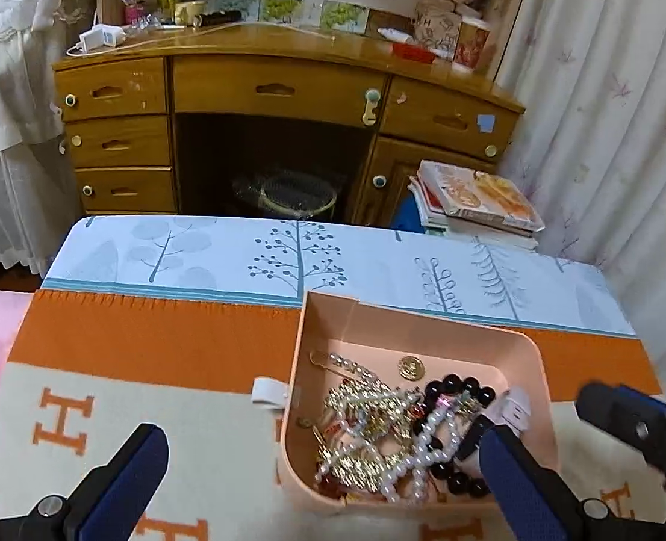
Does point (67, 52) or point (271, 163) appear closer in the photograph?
point (67, 52)

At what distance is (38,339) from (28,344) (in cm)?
1.1

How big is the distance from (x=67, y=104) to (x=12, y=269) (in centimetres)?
67.8

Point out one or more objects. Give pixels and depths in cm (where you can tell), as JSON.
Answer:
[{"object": "small white clip", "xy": [269, 391], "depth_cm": 20.4}, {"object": "wooden desk", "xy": [280, 90], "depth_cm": 77.4}, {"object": "gold coin", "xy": [410, 367], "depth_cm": 26.3}, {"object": "pearl string", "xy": [419, 462]}, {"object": "pink tray", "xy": [418, 326], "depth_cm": 25.1}, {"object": "blue tree-print cloth", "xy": [262, 259], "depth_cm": 32.6}]

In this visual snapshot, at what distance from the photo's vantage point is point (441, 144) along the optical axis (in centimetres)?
86.2

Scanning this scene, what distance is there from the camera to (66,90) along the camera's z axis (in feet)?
2.234

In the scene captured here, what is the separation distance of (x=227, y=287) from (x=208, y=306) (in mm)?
27

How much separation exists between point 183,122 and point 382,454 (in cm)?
91.9

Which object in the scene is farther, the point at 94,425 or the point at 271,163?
the point at 271,163

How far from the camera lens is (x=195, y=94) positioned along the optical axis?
762mm

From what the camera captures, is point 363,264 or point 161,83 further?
point 161,83

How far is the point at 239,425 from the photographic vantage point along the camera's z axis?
0.215m

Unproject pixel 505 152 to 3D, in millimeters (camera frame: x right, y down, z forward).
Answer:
(469, -337, 907)

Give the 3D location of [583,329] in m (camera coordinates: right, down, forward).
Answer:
(0.279, 0.055, 0.339)

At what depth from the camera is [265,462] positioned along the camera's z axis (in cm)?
20.1

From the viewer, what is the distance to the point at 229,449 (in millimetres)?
202

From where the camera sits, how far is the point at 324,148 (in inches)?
46.60

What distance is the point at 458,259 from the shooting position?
376 millimetres
